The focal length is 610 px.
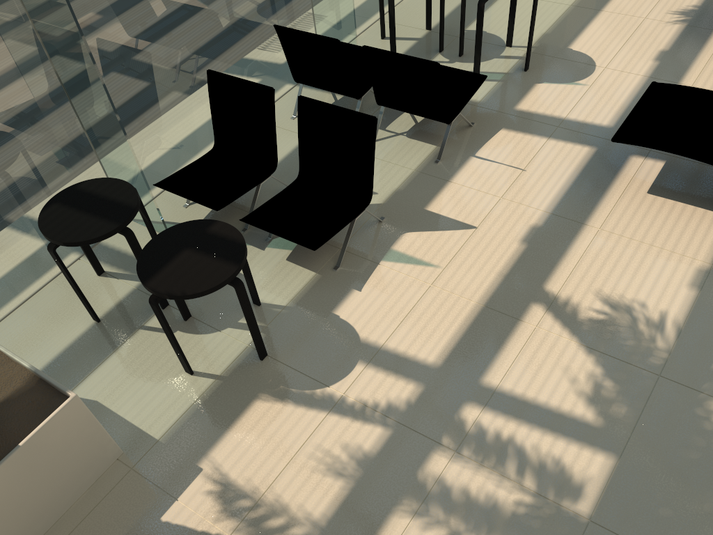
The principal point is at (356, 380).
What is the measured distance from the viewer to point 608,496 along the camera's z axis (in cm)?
337

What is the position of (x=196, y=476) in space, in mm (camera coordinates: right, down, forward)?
(-971, 581, 3689)

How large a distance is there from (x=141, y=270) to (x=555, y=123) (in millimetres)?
3966

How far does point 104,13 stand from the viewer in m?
4.34

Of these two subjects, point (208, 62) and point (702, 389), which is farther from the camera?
point (208, 62)

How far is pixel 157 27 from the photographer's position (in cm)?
473

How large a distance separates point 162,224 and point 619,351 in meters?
3.61

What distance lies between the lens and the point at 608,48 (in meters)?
6.19

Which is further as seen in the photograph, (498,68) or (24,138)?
(498,68)

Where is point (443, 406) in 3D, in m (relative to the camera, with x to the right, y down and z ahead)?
(0.55, 0.16, 3.82)

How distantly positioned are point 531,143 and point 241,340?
3.15 m

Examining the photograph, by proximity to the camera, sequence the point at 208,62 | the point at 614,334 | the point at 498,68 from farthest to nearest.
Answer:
the point at 498,68, the point at 208,62, the point at 614,334

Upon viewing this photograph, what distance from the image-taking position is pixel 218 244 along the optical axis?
3.76 m

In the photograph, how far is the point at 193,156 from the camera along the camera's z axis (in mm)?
5569

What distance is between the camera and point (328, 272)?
4.63 meters

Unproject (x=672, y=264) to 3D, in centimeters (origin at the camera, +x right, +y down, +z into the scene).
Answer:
(227, -83, 436)

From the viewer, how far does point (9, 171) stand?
13.9ft

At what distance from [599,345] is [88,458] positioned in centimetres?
328

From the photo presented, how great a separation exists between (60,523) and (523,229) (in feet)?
12.5

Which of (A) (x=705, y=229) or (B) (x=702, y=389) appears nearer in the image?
(B) (x=702, y=389)

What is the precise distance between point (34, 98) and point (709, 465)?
4910mm

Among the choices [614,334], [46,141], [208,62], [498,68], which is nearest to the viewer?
[614,334]

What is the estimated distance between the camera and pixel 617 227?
463 cm
